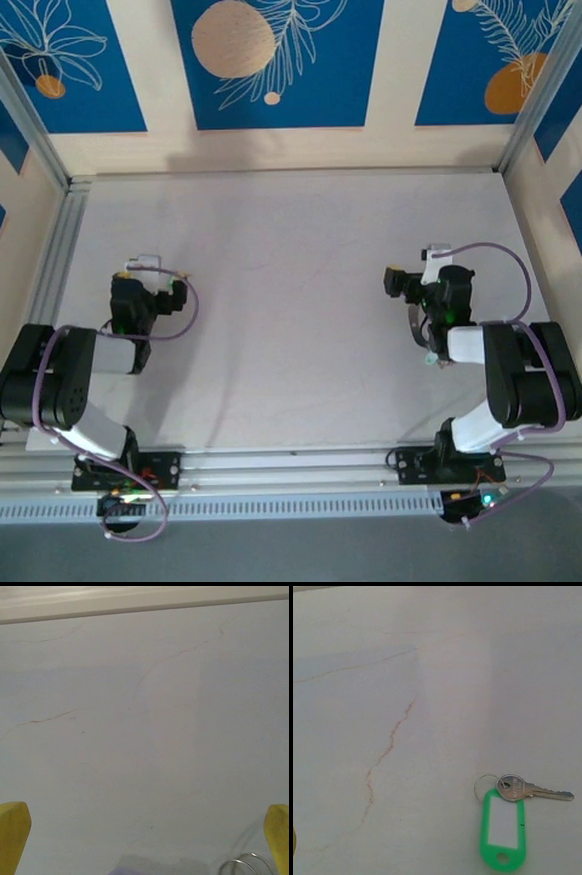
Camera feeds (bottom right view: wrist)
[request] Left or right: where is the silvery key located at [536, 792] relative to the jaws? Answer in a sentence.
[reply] The silvery key located at [536, 792] is positioned to the gripper's right.
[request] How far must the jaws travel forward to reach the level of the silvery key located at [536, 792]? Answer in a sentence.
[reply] To be level with the silvery key located at [536, 792], the gripper must still advance 2.7 inches.
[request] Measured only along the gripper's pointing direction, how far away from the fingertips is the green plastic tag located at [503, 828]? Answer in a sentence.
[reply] The forward offset of the green plastic tag located at [503, 828] from the gripper's fingertips along the approach axis is 1.8 inches.
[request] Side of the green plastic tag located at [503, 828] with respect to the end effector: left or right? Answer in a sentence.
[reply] For alignment with the green plastic tag located at [503, 828], the direction of travel is right.
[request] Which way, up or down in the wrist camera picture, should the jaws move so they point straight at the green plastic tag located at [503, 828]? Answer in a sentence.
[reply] Judging by the wrist camera, the tool tip reaches alignment with the green plastic tag located at [503, 828] by moving down.
